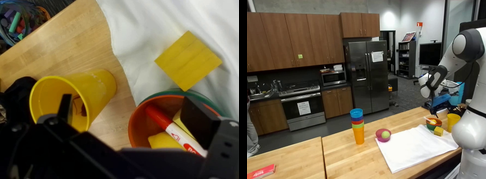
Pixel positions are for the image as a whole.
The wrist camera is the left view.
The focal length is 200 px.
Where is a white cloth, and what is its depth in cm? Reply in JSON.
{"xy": [149, 18], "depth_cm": 27.8}
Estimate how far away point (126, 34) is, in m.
0.297
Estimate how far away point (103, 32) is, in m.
0.322
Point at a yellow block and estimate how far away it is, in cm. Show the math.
Pixel: (188, 60)
Endpoints: (172, 44), (203, 77)
Size in pixels = √((203 - 172)² + (77 - 44)²) = 45 px
Physical size ≈ 5.0 cm
Distance = focal length × physical size / size in pixels = 200 × 5.0 / 45 = 22.2 cm
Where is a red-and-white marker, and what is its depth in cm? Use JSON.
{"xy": [180, 133], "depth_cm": 24.3}
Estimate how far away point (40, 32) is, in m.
0.381
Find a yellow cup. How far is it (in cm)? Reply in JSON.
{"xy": [95, 92], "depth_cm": 25.0}
